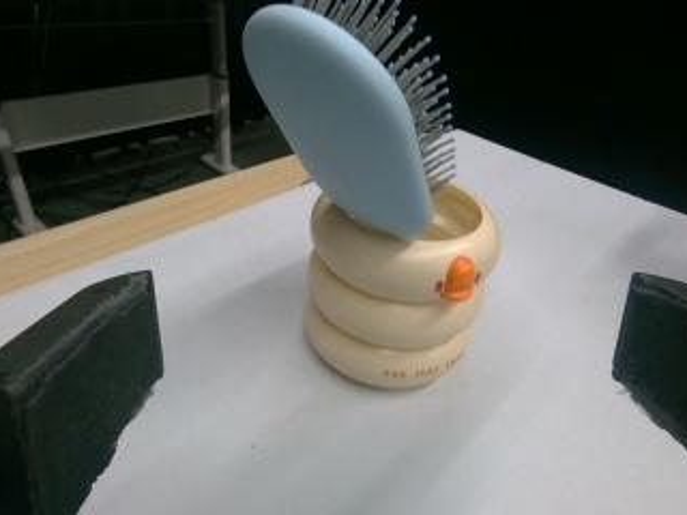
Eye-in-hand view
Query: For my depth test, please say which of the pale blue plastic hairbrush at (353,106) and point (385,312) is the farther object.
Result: point (385,312)
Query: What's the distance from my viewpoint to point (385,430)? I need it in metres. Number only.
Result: 0.249
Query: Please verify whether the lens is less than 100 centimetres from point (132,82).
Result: no
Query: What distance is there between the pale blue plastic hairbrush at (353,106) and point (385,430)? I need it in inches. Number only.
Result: 6.8
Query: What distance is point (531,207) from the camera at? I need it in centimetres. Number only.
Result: 48.2
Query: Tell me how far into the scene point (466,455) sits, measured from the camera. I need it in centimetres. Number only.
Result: 24.1
